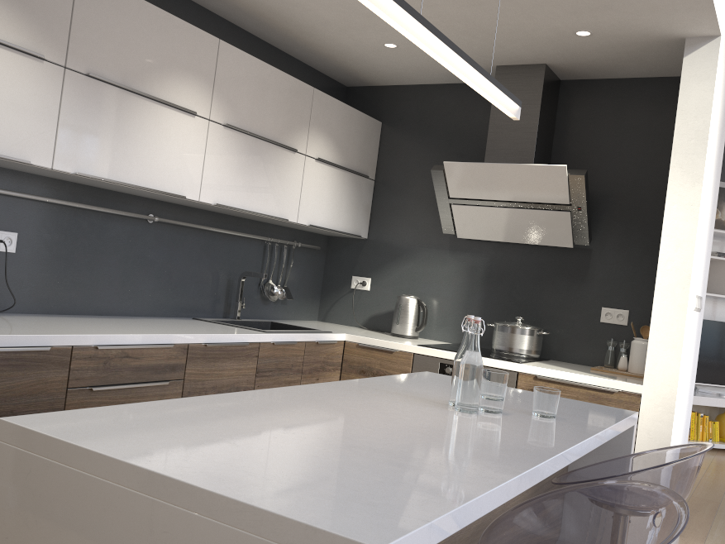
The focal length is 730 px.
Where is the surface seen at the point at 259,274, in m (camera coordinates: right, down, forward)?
(-0.58, 0.01, 4.11)

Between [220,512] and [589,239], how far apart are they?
3.46 m

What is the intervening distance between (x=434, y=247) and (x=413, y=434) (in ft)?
10.2

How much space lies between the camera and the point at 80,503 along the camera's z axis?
3.94ft

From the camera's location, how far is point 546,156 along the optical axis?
4.28 m

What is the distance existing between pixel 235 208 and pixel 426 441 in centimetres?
239

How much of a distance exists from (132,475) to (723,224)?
286 inches

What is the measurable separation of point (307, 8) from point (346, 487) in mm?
3043

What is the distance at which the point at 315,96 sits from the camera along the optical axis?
4.27m

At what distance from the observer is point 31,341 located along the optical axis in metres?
2.50

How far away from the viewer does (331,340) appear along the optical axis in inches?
164

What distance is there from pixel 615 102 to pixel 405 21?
2.92m

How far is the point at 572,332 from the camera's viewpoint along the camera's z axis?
4231 millimetres

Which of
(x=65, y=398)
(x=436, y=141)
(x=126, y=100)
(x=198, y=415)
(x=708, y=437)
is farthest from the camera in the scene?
(x=708, y=437)

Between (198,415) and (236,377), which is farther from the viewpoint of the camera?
(236,377)

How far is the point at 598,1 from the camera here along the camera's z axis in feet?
10.4

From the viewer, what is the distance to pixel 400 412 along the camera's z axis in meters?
1.92

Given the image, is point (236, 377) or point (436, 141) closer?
point (236, 377)

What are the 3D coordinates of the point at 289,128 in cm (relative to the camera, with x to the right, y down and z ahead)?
(-41, -80, 409)

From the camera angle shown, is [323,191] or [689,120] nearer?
[689,120]

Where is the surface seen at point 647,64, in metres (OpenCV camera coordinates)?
(1.51, -1.10, 3.91)

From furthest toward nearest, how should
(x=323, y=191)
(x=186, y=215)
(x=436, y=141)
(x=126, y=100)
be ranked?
(x=436, y=141) → (x=323, y=191) → (x=186, y=215) → (x=126, y=100)

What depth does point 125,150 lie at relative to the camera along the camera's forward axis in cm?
311
